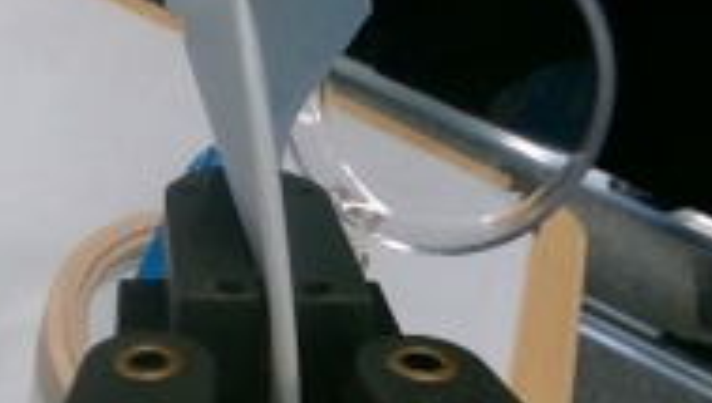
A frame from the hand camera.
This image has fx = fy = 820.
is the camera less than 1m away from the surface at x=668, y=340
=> No.
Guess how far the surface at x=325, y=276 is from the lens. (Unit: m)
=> Estimated at 0.094m.
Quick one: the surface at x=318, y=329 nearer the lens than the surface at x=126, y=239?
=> Yes.
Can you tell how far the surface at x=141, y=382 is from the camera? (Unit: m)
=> The surface at x=141, y=382 sits about 0.072m away.
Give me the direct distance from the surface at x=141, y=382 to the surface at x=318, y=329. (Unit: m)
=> approx 0.023m
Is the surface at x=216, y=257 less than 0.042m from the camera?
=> No.
